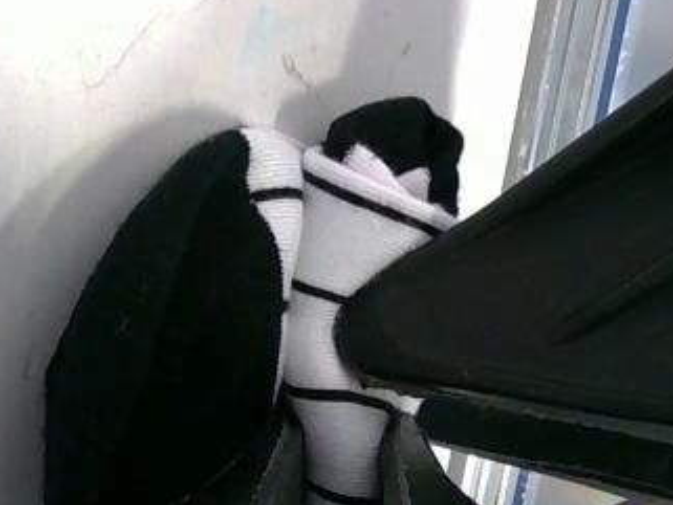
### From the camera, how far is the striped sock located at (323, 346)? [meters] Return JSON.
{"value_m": 0.133}

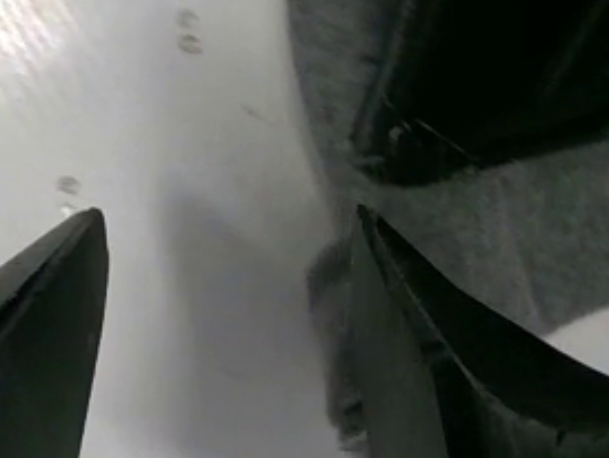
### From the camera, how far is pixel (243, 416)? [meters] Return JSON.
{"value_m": 0.199}

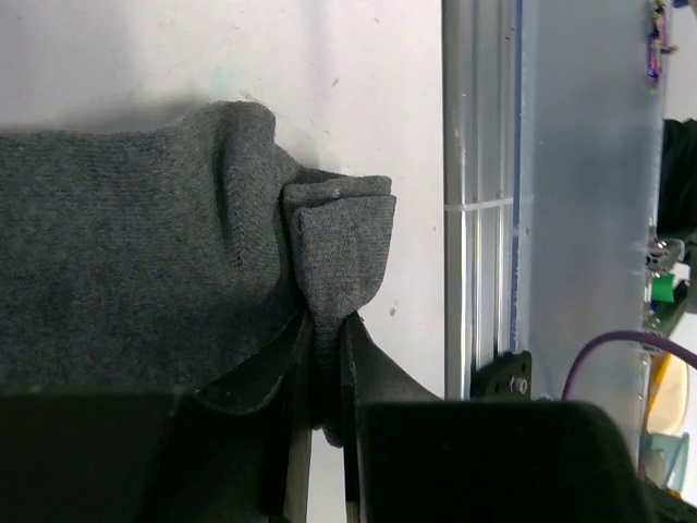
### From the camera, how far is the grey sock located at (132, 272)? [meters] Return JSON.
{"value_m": 0.110}

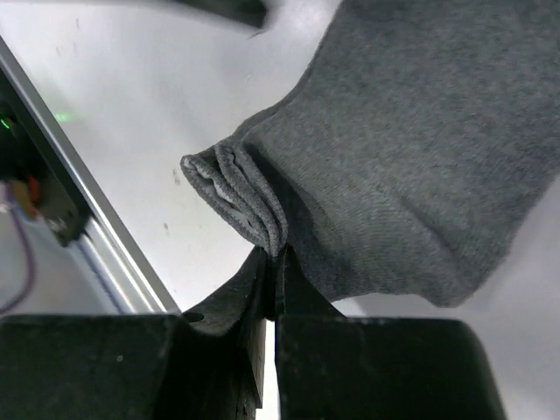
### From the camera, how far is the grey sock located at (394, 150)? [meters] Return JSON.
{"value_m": 0.123}

